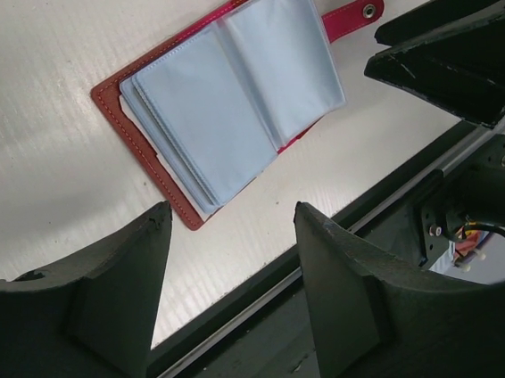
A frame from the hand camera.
[INFO] the little red tab strap L/R of the jaws: right
[INFO] the wallet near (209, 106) forward separation from the fingertips along the gripper's pointing direction (meters): 0.076
[INFO] the wallet lateral side relative to the gripper: left
[INFO] sensor-to-little red tab strap distance (meters): 0.256
